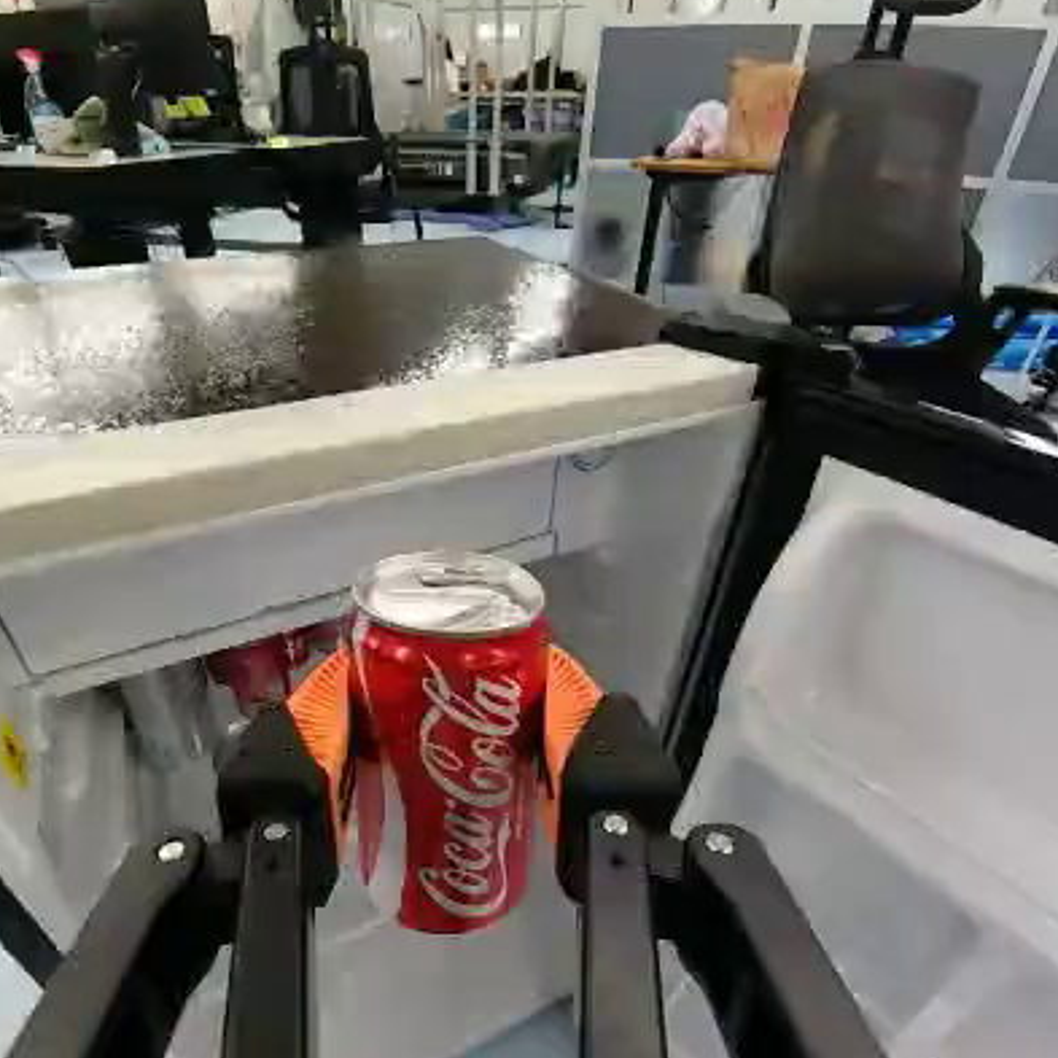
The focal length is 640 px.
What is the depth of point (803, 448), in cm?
33.0
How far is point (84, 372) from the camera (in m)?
0.312
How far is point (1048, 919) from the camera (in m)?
0.270
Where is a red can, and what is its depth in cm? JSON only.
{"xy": [450, 633], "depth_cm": 16.1}
